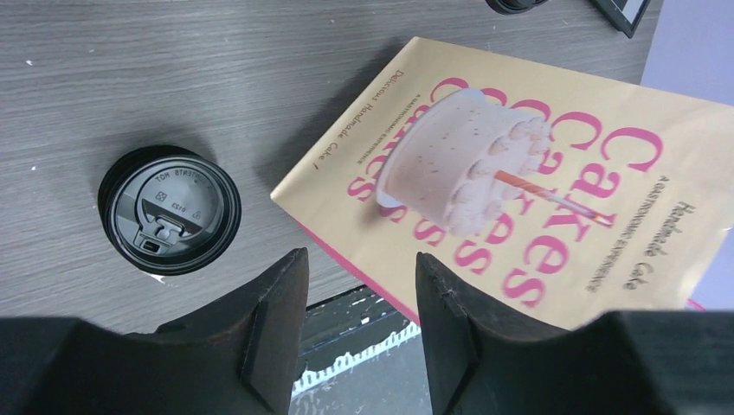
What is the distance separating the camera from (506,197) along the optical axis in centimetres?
24.2

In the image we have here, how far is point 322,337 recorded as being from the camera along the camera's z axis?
1.569 ft

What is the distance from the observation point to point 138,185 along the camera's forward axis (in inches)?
10.29

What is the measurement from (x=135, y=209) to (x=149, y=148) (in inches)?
1.92

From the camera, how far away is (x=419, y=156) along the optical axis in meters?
0.28

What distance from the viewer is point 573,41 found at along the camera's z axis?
51.2 centimetres

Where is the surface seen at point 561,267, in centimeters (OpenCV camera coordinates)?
(11.1, 3.3, 21.2)

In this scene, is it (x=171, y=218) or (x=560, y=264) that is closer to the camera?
(x=560, y=264)

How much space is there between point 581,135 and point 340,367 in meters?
0.42

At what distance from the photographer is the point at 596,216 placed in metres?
0.22

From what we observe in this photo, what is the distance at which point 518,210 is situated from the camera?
9.31 inches

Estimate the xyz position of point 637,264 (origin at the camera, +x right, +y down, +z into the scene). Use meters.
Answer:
(0.146, 0.029, 0.199)

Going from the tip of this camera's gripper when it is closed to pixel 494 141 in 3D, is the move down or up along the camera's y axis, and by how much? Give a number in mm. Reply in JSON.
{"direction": "up", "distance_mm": 65}

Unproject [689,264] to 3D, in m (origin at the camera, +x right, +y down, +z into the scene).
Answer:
(0.167, 0.028, 0.191)

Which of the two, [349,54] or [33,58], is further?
[349,54]

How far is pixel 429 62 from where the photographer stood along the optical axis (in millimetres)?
334

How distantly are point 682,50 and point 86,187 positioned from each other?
843mm

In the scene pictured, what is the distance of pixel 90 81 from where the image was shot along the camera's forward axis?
0.870 feet

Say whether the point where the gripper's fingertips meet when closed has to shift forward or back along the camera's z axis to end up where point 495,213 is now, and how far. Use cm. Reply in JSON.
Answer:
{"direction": "forward", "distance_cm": 9.1}

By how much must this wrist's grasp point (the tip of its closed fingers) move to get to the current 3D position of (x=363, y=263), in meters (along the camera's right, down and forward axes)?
(0.000, 0.019, 0.111)

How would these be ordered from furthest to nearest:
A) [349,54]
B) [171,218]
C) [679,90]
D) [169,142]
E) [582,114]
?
[679,90] → [349,54] → [169,142] → [171,218] → [582,114]

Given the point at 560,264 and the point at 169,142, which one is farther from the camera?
the point at 169,142

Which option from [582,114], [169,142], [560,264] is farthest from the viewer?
[169,142]

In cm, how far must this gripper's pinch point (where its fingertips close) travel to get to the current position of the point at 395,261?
10.5

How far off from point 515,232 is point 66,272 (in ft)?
1.14

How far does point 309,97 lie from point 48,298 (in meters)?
0.28

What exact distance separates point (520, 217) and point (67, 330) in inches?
9.30
